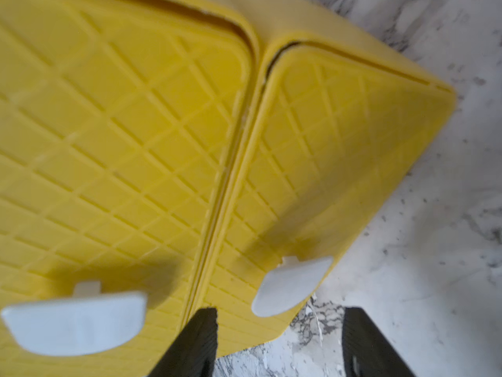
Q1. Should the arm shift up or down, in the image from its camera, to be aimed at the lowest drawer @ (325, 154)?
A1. up

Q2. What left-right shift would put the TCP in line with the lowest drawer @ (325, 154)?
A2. right: 1.5 centimetres

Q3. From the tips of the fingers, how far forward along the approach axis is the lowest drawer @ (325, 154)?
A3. 1.1 centimetres

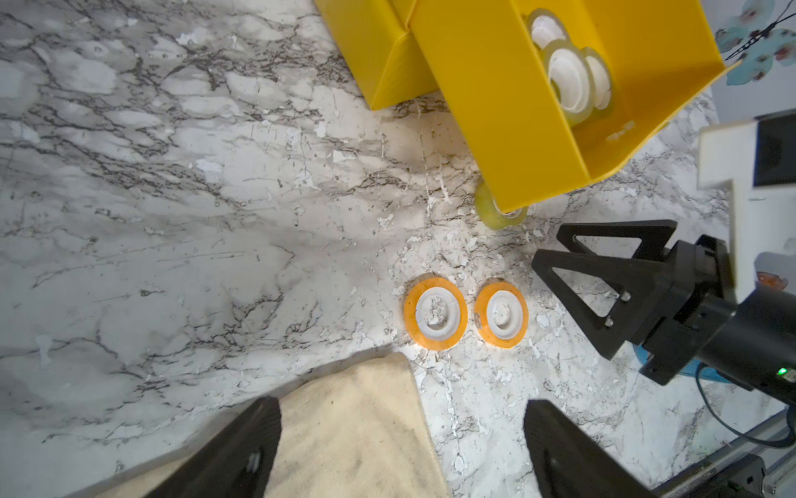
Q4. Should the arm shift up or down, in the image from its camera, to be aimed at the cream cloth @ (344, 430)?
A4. down

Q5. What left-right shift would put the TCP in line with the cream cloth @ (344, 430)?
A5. left: 3.9 centimetres

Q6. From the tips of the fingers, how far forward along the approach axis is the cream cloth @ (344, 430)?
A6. 5.5 centimetres

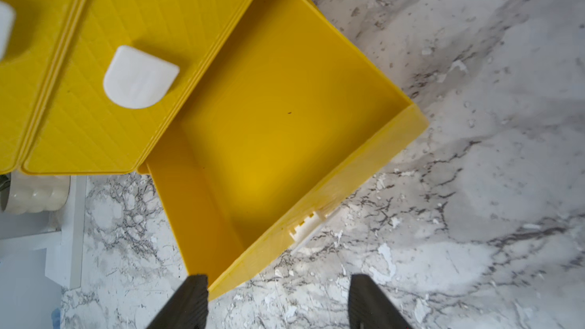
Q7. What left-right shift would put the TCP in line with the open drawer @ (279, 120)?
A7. right: 0.6 centimetres

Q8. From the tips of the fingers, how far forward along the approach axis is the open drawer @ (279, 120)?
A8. 14.7 centimetres

